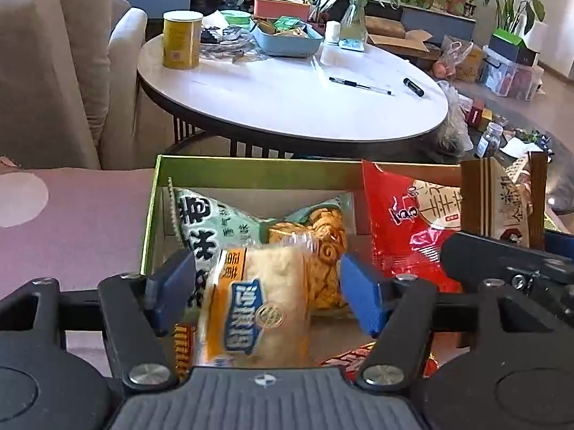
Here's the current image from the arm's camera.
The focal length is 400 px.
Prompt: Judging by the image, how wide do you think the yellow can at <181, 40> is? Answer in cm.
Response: 8.0 cm

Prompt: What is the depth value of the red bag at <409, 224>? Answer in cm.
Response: 23.7 cm

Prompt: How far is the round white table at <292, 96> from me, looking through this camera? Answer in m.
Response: 0.768 m

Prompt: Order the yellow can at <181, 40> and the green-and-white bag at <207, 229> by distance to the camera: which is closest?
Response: the green-and-white bag

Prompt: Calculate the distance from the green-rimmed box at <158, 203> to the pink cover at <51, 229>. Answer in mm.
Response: 112 mm

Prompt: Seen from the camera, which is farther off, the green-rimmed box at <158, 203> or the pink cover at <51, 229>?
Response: the pink cover

